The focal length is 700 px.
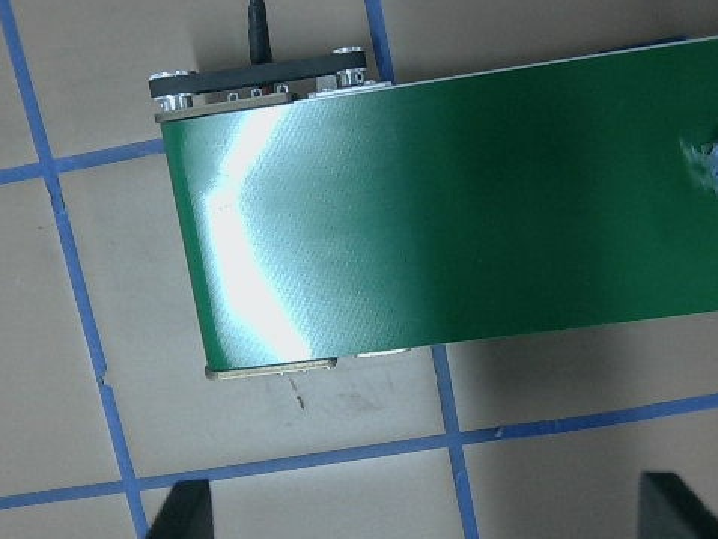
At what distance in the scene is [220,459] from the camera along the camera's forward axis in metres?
0.516

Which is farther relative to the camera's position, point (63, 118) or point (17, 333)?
point (17, 333)

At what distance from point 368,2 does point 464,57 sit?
7.1 centimetres

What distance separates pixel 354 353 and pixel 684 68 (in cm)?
23.9

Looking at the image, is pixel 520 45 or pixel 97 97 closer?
pixel 520 45

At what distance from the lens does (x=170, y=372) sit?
50.4cm

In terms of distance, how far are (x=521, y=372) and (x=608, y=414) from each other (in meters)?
0.067

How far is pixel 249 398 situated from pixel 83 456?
13.5 centimetres

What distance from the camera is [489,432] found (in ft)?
1.624

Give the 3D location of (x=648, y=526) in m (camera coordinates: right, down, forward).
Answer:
(0.058, 0.052, 0.142)

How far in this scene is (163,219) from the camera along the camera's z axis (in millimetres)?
480

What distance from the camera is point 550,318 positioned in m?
0.397

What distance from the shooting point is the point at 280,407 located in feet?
1.652

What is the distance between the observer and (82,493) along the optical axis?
53.1cm

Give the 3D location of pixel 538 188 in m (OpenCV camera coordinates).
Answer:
(0.099, -0.045, 0.384)

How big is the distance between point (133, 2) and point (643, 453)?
0.460 metres

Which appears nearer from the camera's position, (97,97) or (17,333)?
(97,97)

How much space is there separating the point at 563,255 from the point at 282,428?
0.785 feet

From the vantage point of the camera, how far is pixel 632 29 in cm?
42.9

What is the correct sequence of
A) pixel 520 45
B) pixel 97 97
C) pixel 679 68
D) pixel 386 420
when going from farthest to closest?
pixel 386 420 > pixel 97 97 > pixel 520 45 > pixel 679 68

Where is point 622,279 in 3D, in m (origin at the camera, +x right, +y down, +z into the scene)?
(0.147, 0.005, 0.390)

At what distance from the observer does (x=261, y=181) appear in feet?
1.298

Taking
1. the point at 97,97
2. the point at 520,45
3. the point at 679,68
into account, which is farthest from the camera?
the point at 97,97
